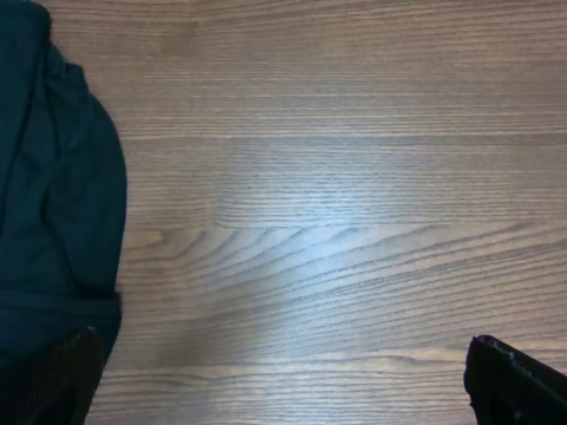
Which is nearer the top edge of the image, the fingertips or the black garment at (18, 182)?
The black garment at (18, 182) is closer to the top edge than the fingertips.
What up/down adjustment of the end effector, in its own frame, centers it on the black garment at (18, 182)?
Shift 1.7 inches down.
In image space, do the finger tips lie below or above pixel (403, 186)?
The finger tips appear below pixel (403, 186) in the frame.
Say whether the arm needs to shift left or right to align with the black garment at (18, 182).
It's left for the black garment.
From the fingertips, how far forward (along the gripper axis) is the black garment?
8.7 inches.
